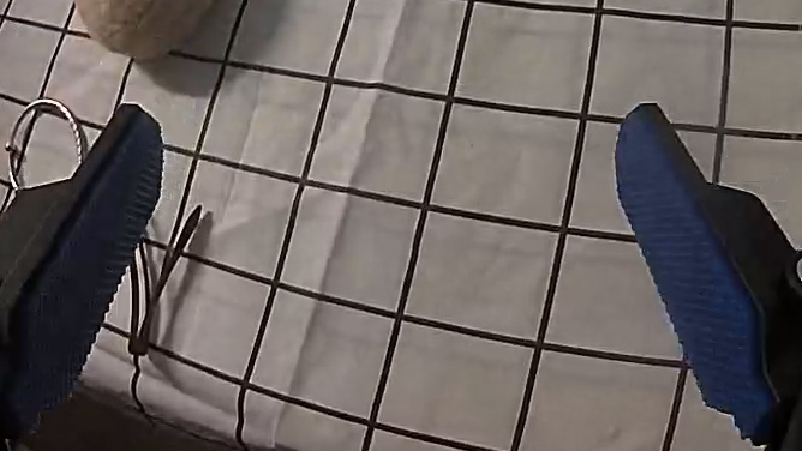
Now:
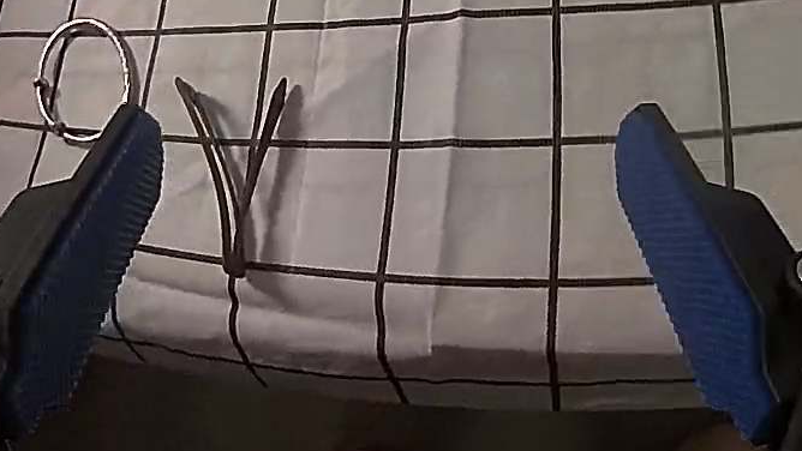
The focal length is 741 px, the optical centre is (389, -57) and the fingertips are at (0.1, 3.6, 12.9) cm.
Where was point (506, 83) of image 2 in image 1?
[371, 257]
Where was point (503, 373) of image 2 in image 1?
out of view
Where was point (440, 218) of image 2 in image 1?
[297, 351]
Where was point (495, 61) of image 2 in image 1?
[367, 236]
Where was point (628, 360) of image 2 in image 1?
out of view
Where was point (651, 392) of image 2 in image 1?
out of view
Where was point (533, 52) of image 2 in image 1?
[399, 235]
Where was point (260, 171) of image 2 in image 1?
[171, 274]
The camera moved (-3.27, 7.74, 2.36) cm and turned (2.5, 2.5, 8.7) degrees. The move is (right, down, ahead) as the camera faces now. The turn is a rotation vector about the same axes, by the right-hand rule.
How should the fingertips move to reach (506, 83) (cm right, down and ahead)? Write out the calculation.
In image 1: (371, 257)
Lens distortion: too large to triangulate
Depth ≈ 20.7 cm
Right of the camera = (x - centre x) * depth / focal length = (506 - 389) * 20.7 / 741 = 3.3 cm
Down from the camera = (y - centre y) * depth / focal length = (83 - (-57)) * 20.7 / 741 = 3.9 cm
From the fingertips = (right, down, depth) - fingertips = (3.3, 3.9, 20.7) - (0.1, 3.6, 12.9) = (3.2, 0.3, 7.8) cm
If I closed now, would that point be between the fingertips? no
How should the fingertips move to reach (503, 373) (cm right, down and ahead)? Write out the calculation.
In image 1: out of view, so can't triangulate
Depth ≈ 17.7 cm
Right of the camera ≈ 3.1 cm
Down from the camera ≈ 11.8 cm
From the fingertips = (right, down, depth) - fingertips = (3.1, 11.8, 17.7) - (0.1, 3.6, 12.9) = (3.0, 8.2, 4.8) cm
If I closed now, would that point be between the fingertips? no
